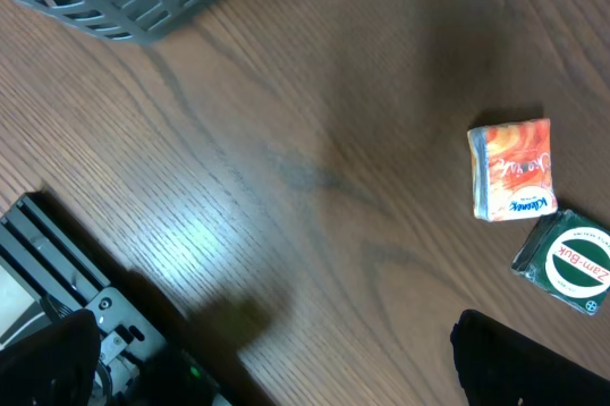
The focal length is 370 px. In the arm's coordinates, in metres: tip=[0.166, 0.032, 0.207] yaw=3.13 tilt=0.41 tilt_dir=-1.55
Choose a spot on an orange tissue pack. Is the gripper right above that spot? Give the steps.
Orange tissue pack: pixel (510, 146)
Spot straight below the gripper: (274, 229)
Gap right in the image ≈ 0.175 m
Gap up in the image ≈ 0.067 m
Image right, in the arm's axes = (cos(yaw), sin(yaw)) = (cos(3.13), sin(3.13)) = (-1.000, 0.012)
Image up, in the arm's axes = (-sin(yaw), cos(yaw)) = (-0.012, -1.000)
Move = gap right · image right + gap up · image up = 0.175 · (-1.000, 0.012) + 0.067 · (-0.012, -1.000) = (-0.176, -0.065) m
Goal = tip + move = (0.166, 0.032) + (-0.176, -0.065) = (-0.010, -0.033) m
Length of the move = √((-0.176)² + (-0.065)²) = 0.188 m
Lined up (within 0.02 m)? 0.188 ≥ 0.02, so no
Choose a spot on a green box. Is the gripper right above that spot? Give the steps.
Green box: pixel (573, 258)
Spot straight below the gripper: (274, 229)
Gap right in the image ≈ 0.232 m
Gap up in the image ≈ -0.017 m
Image right, in the arm's axes = (cos(yaw), sin(yaw)) = (cos(3.13), sin(3.13)) = (-1.000, 0.012)
Image up, in the arm's axes = (-sin(yaw), cos(yaw)) = (-0.012, -1.000)
Move = gap right · image right + gap up · image up = 0.232 · (-1.000, 0.012) + (-0.017) · (-0.012, -1.000) = (-0.232, 0.020) m
Goal = tip + move = (0.166, 0.032) + (-0.232, 0.020) = (-0.066, 0.052) m
Length of the move = √((-0.232)² + 0.020²) = 0.233 m
Lined up (within 0.02 m)? 0.233 ≥ 0.02, so no
